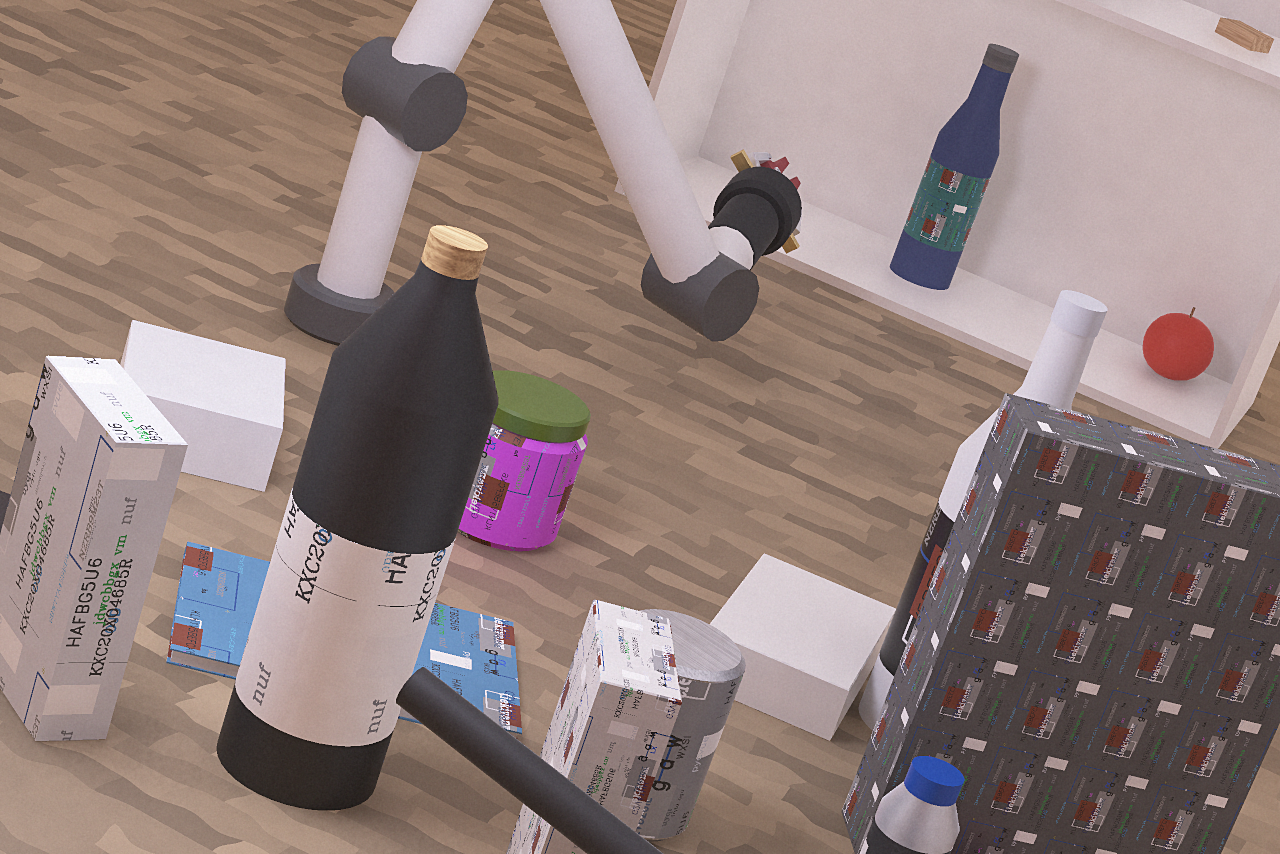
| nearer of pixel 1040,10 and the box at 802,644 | box at 802,644 |
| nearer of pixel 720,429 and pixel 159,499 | pixel 159,499 |
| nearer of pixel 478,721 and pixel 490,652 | pixel 478,721 |
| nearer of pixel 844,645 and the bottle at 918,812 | bottle at 918,812 |
